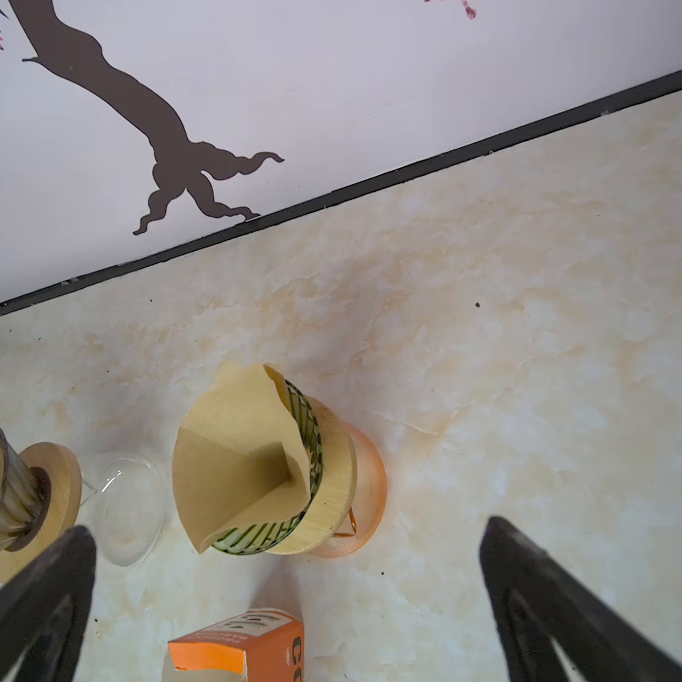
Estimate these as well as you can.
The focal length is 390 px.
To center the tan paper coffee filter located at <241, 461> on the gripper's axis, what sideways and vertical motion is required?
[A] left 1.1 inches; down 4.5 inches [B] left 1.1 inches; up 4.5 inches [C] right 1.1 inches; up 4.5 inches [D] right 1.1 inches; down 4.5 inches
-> [A] left 1.1 inches; down 4.5 inches
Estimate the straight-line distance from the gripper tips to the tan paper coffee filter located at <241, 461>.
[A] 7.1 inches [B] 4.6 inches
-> [A] 7.1 inches
